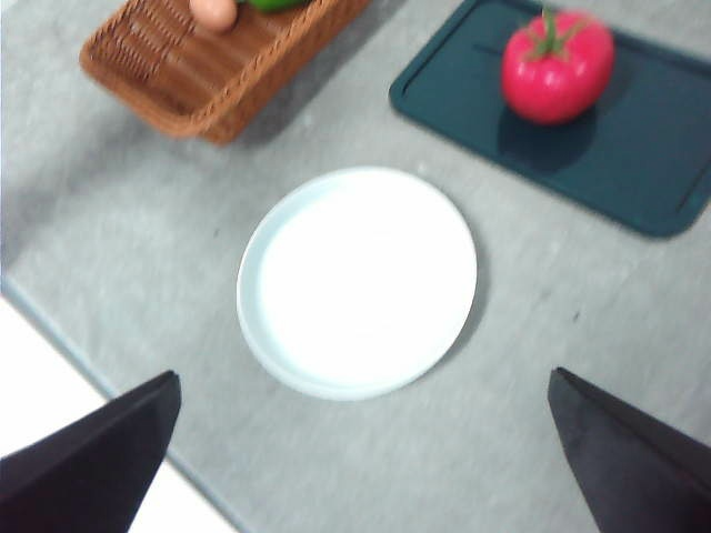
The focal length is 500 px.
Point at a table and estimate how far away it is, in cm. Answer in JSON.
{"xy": [133, 233], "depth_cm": 46.5}
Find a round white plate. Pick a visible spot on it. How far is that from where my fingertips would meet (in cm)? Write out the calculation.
Where the fingertips would meet: pixel (368, 385), depth ≈ 12.3 cm
Round white plate: pixel (358, 280), depth ≈ 39.3 cm
Forward = object depth - fingertip depth = 39.3 - 12.3 = 27.0 cm
Right of the fingertips ≈ -0.6 cm
Down from the fingertips ≈ -1.8 cm
Straight-line distance = √(forward² + right² + down²) = √(27.0² + (-0.6)² + (-1.8)²) = 27.1 cm
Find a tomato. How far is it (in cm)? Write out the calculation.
Location: (557, 64)
Opposite edges: (501, 64), (612, 72)
Apparent size = √((612 - 501)² + (72 - 64)²) = 111 px
Physical size ≈ 7.8 cm
Distance = focal length × physical size / apparent size = 500 × 7.8 / 111 = 35.1 cm
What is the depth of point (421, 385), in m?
0.354
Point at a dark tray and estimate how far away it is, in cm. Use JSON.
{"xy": [622, 167], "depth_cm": 38.0}
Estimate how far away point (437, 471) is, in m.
0.331
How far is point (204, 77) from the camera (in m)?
0.514
